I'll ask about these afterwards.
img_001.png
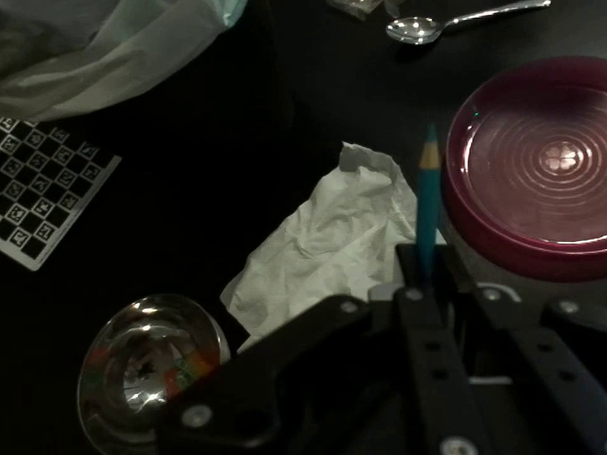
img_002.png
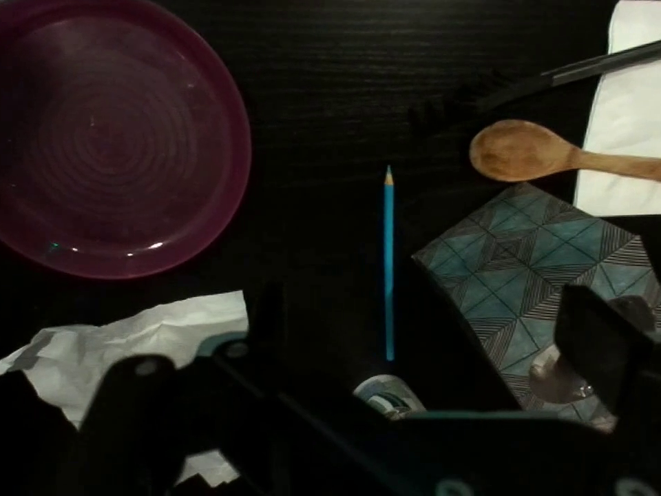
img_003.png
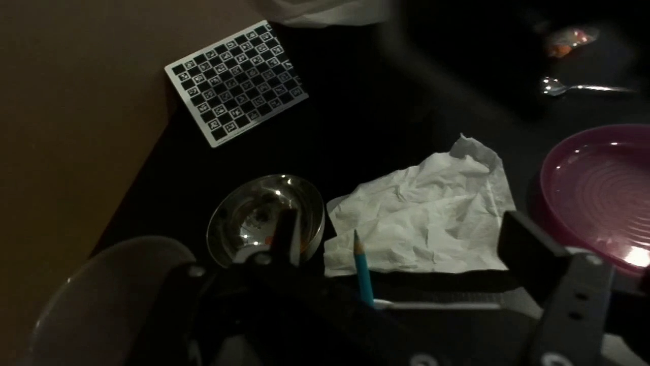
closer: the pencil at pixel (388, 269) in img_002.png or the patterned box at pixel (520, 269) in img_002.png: the patterned box
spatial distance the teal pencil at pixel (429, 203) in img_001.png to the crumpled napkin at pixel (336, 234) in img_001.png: 26.5 cm
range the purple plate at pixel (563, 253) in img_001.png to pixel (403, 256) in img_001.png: 23.5 cm
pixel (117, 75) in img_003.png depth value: 53.8 cm
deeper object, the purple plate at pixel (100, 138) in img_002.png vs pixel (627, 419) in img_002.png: the purple plate at pixel (100, 138) in img_002.png
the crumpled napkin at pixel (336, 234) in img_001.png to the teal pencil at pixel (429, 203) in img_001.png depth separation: 26.4 cm
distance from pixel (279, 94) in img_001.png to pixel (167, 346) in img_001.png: 24.4 cm
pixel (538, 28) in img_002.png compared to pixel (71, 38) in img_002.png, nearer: pixel (71, 38) in img_002.png
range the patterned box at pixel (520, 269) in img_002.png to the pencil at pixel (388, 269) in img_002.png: 11.7 cm
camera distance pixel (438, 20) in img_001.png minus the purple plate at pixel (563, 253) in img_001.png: 14.8 cm
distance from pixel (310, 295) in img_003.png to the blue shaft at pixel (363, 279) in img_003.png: 14.4 cm
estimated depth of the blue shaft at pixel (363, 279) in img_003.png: 22.9 cm
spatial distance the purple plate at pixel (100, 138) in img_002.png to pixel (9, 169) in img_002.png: 6.2 cm
